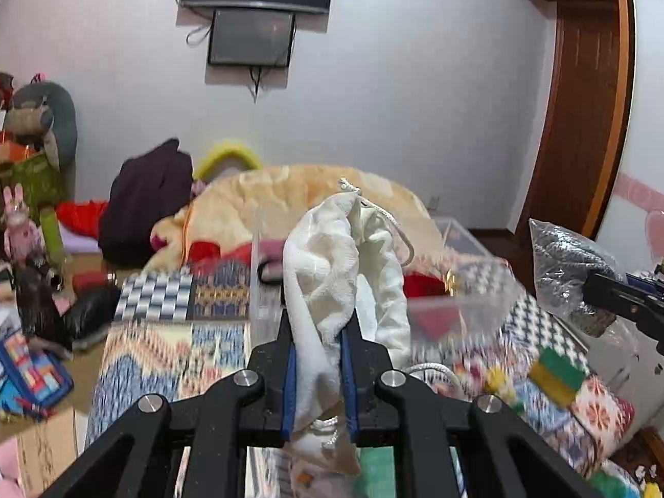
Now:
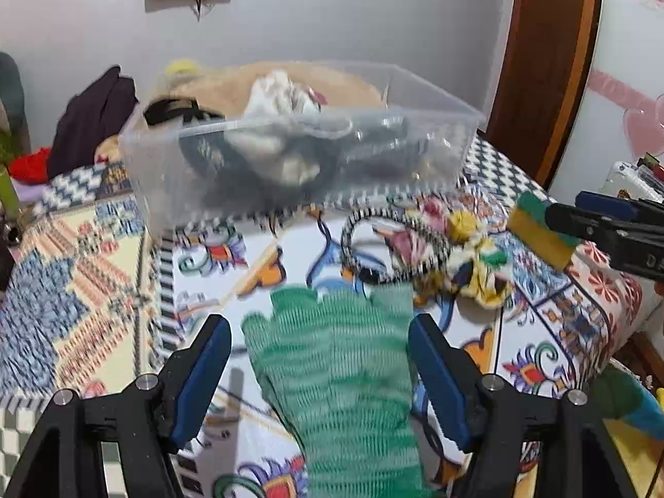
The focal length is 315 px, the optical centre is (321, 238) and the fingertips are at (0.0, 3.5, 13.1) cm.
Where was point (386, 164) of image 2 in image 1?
[440, 320]
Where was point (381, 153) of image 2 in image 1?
[436, 308]
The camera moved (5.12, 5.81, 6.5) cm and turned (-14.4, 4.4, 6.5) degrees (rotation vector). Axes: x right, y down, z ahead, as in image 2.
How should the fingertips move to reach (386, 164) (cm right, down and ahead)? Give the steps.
Match in image 1: (440, 320)
Lens distortion: too large to triangulate
Estimated depth ~ 21.7 cm
Right of the camera ~ 4.7 cm
Down from the camera ~ -5.3 cm
From the fingertips = (right, down, depth) - fingertips = (4.7, -5.3, 21.7) - (0.0, 3.5, 13.1) = (4.7, -8.8, 8.6) cm
Between the fingers? no
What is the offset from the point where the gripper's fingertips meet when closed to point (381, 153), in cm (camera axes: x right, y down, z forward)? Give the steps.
Match in image 1: (436, 308)
Lens distortion: too large to triangulate
Estimated depth ~ 20.9 cm
Right of the camera ~ 4.1 cm
Down from the camera ~ -5.9 cm
From the fingertips = (right, down, depth) - fingertips = (4.1, -5.9, 20.9) - (0.0, 3.5, 13.1) = (4.1, -9.4, 7.8) cm
Between the fingers? no
